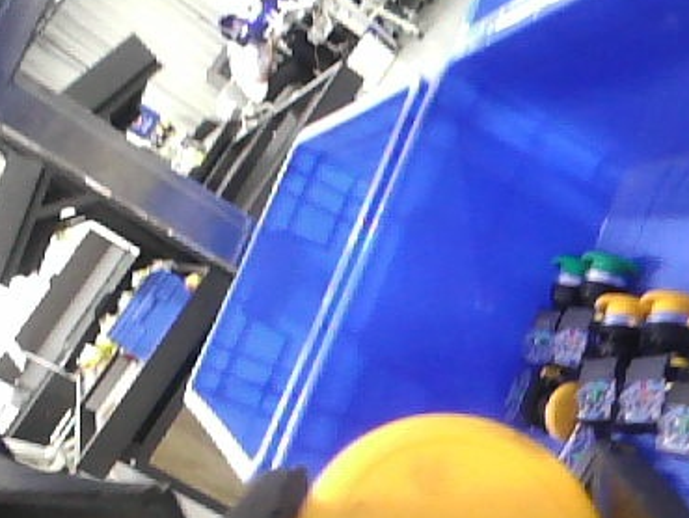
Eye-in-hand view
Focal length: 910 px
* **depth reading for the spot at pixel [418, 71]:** 689 mm
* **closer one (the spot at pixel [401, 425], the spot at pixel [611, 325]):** The spot at pixel [401, 425]
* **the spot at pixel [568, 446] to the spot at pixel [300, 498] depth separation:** 427 mm
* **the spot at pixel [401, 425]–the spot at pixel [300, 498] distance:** 14 mm
